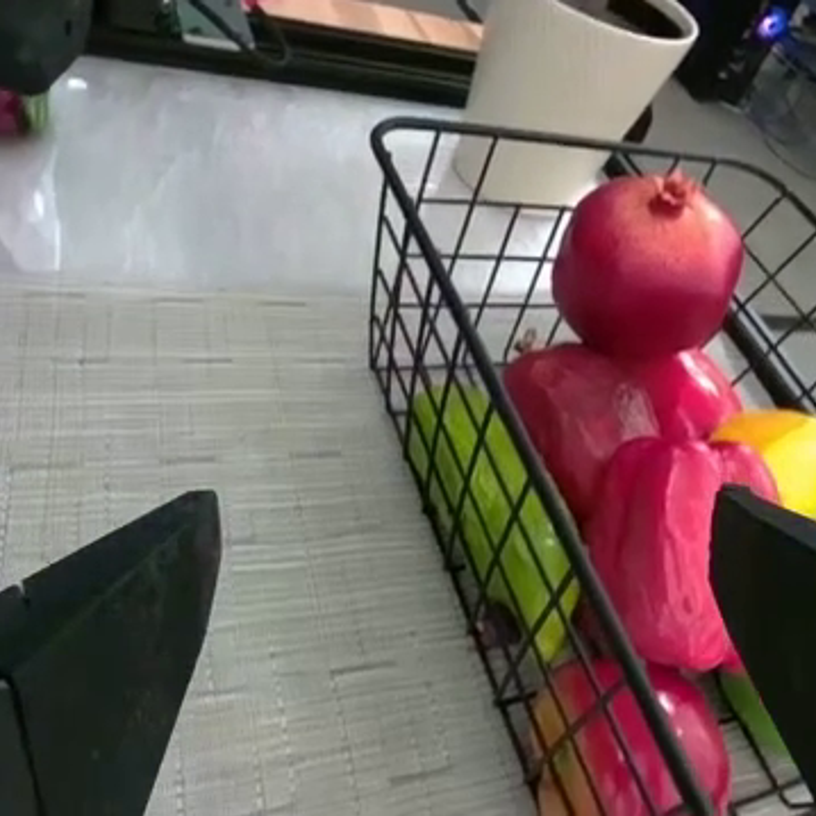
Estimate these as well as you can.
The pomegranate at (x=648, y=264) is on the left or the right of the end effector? right
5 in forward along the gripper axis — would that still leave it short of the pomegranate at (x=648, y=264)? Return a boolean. True
